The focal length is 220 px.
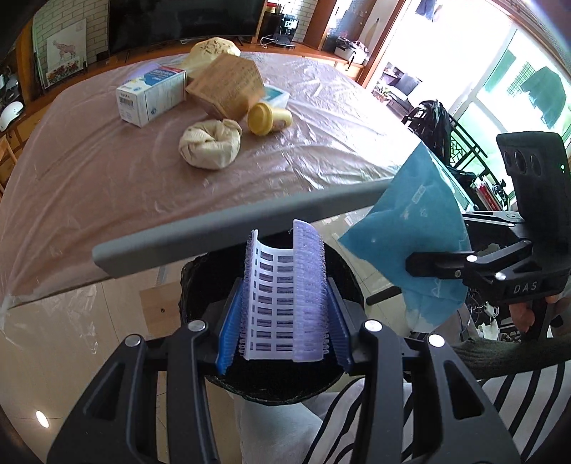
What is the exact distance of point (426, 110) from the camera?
4.393 ft

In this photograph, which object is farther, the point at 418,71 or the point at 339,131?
the point at 418,71

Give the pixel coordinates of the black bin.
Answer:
[271,385]

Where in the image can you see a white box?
(150, 95)

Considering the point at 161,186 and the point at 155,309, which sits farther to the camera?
the point at 155,309

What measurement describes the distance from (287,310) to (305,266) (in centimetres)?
2.2

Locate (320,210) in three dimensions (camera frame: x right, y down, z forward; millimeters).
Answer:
(28, -18, 166)

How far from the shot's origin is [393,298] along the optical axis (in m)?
1.051

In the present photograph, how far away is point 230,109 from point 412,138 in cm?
33.5

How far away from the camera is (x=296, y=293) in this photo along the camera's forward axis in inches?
3.60

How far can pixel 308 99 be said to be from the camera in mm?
278

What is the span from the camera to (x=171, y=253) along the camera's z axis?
0.123 m

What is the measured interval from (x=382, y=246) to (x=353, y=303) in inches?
2.31

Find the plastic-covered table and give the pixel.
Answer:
(89, 171)

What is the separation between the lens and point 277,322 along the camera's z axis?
9.2 cm

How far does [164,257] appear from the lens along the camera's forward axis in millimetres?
124

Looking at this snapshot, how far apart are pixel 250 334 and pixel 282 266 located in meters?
0.038

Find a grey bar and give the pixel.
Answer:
(232, 228)

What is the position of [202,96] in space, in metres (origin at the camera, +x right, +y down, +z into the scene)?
(-0.073, -0.123, 0.159)

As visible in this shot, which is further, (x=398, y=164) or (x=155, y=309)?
(x=155, y=309)

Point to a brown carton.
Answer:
(228, 85)

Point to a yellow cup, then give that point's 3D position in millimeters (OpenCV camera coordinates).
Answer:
[269,118], at (-13, -111, 191)

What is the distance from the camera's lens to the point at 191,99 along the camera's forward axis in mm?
214
